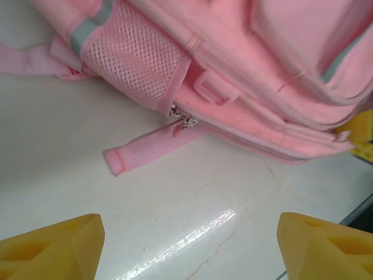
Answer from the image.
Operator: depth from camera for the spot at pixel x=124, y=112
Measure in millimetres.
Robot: 240
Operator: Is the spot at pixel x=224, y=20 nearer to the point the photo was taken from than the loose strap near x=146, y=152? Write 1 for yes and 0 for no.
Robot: 1
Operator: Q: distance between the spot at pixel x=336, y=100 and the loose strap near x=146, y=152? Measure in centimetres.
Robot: 19
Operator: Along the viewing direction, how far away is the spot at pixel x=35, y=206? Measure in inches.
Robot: 8
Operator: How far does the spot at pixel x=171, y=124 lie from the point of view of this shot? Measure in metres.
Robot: 0.25
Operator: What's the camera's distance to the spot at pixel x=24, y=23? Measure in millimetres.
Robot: 216
